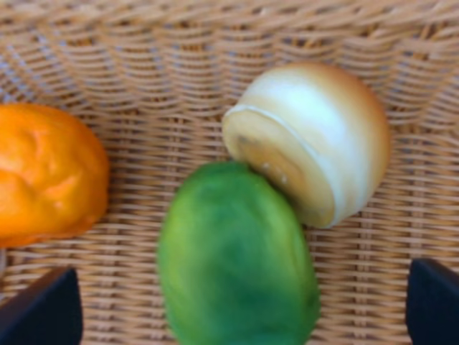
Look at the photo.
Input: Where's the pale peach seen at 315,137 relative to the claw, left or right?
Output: right
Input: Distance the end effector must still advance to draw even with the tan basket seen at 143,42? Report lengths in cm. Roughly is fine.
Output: 10
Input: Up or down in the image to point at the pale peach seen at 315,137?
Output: up
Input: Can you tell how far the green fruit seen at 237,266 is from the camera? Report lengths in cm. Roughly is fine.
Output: 16
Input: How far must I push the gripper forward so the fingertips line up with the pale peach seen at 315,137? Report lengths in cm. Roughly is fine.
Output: 5
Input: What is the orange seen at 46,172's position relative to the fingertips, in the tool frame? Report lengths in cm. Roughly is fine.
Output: left 7, up 1, forward 5
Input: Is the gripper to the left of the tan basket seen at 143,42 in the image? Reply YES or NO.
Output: NO
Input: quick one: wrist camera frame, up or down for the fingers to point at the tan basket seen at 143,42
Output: up
